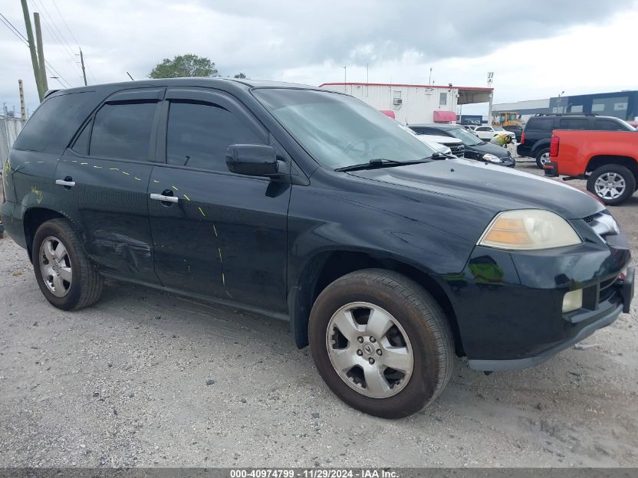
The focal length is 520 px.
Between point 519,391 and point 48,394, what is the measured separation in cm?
283

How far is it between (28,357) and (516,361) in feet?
10.5

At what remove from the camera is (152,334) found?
4.04 m

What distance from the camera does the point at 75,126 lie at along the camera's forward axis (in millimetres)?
4198

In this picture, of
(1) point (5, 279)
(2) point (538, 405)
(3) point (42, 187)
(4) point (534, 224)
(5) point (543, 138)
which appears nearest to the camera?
(4) point (534, 224)

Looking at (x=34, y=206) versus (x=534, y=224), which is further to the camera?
(x=34, y=206)

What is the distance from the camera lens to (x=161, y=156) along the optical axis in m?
3.59

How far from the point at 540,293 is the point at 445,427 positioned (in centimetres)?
92

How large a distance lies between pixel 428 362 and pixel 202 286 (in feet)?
5.37

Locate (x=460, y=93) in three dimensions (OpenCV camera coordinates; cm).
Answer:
(1252, -1286, 4633)

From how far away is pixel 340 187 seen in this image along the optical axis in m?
2.84

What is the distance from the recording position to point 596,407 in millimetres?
2944

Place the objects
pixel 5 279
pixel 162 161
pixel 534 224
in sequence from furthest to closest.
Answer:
pixel 5 279 > pixel 162 161 > pixel 534 224

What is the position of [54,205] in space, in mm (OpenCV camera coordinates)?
(-2128, -268, 4198)

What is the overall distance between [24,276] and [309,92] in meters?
3.91

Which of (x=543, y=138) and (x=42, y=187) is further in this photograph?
(x=543, y=138)

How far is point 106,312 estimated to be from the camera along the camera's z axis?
14.8 ft

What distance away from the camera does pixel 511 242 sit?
8.04ft

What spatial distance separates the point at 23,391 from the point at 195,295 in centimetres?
118

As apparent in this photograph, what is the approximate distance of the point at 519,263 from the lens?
2.40 m

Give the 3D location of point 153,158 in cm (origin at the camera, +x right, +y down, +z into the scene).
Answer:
(-115, -56, 363)

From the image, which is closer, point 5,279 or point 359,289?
point 359,289

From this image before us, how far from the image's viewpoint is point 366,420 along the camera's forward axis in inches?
112
